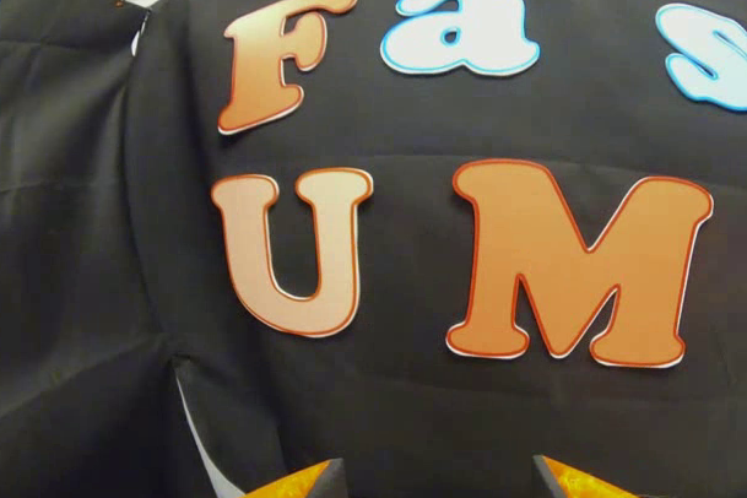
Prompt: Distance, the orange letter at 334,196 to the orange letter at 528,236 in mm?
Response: approx. 293 mm

